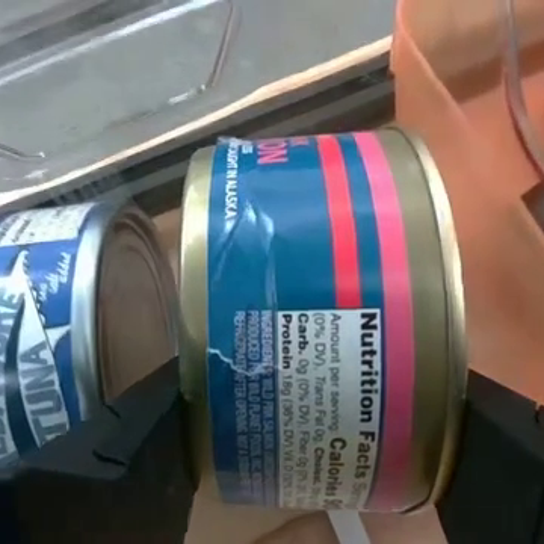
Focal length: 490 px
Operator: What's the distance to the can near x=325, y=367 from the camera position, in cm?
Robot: I'd estimate 7.5 cm.
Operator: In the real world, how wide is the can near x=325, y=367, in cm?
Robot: Around 4.4 cm, I'd say.
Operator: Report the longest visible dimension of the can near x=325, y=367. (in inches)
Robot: close to 2.7 in
